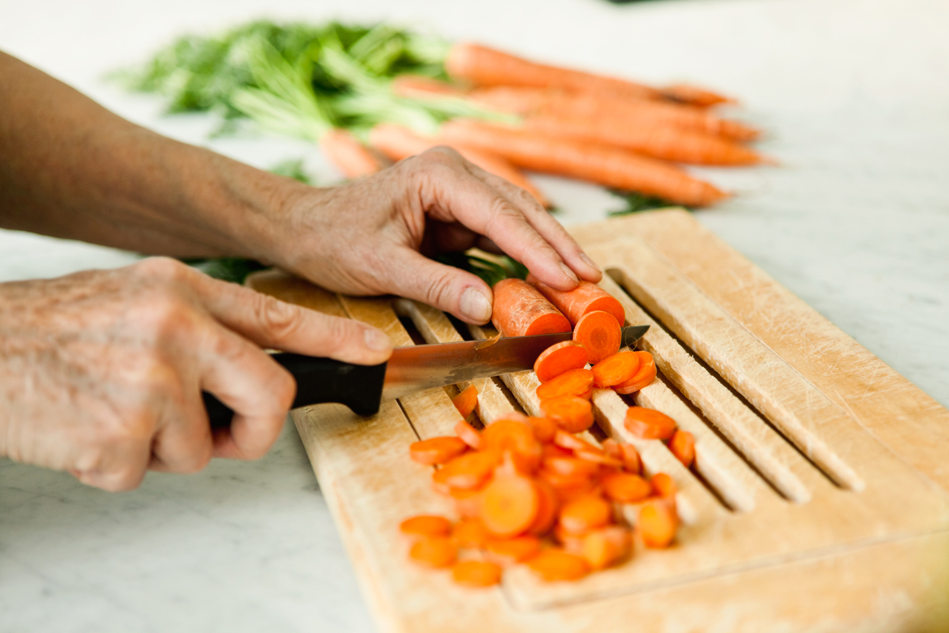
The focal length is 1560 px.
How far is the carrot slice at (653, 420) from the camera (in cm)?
62.6
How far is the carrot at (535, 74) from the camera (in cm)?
106.4
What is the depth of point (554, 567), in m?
0.568
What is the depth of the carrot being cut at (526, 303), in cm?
67.4
